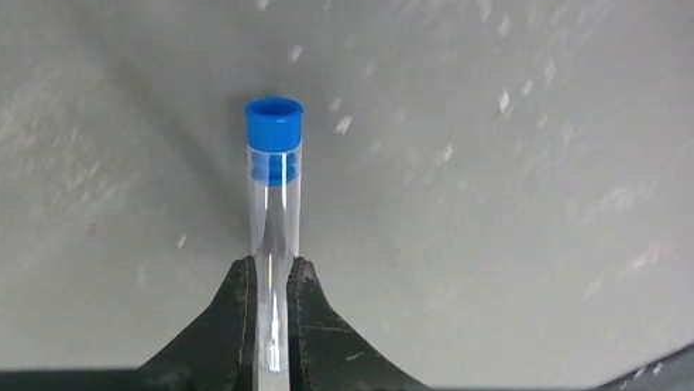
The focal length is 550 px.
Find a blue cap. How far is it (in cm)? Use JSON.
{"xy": [272, 117], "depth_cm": 12.6}
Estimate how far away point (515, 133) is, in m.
0.144
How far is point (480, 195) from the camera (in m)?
0.152
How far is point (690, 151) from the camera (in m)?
0.148
